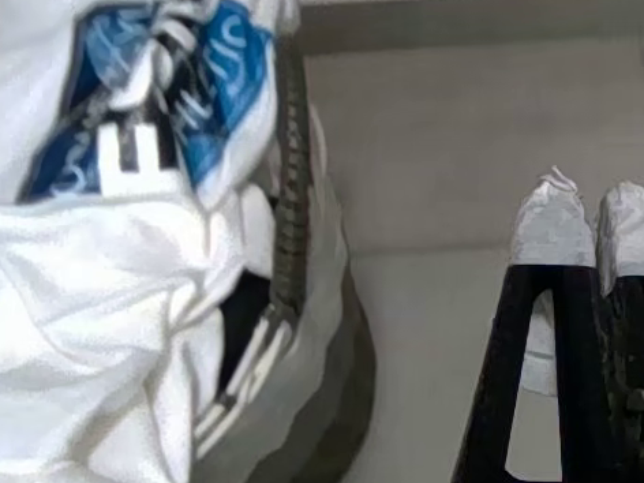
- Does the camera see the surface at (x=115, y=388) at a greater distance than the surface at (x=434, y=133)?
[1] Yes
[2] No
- 2
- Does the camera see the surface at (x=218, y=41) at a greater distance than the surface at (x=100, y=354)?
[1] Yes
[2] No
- 1
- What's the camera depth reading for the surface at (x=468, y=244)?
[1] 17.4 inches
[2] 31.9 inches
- 2
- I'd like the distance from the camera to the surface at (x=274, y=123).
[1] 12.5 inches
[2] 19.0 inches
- 2
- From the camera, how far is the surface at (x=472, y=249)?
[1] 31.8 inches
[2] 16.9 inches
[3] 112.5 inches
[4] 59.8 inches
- 1
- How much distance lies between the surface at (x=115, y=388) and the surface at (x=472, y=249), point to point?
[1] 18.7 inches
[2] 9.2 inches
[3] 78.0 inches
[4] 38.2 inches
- 1
